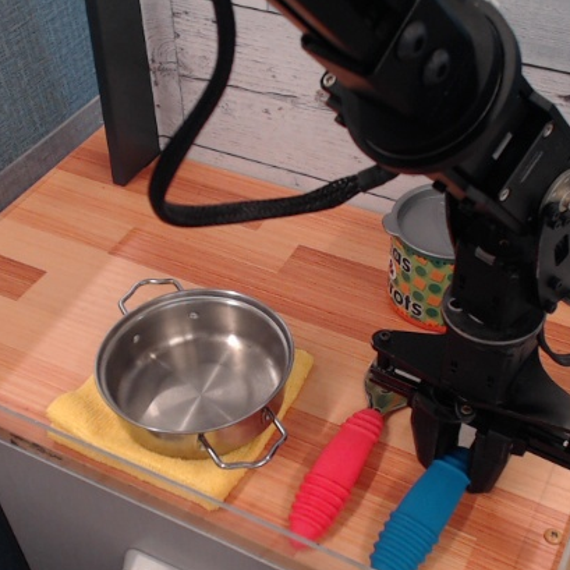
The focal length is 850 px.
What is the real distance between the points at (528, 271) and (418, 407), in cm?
9.7
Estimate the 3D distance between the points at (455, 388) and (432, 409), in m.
0.019
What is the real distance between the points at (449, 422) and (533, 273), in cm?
12.1
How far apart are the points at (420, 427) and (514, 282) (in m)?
0.106
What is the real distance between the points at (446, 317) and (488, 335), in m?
0.018
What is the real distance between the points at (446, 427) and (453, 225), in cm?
11.7
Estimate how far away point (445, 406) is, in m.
0.381
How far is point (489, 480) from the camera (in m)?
0.386
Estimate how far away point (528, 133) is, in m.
0.254
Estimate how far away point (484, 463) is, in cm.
37.9
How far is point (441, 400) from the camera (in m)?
0.383
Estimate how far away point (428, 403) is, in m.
0.378
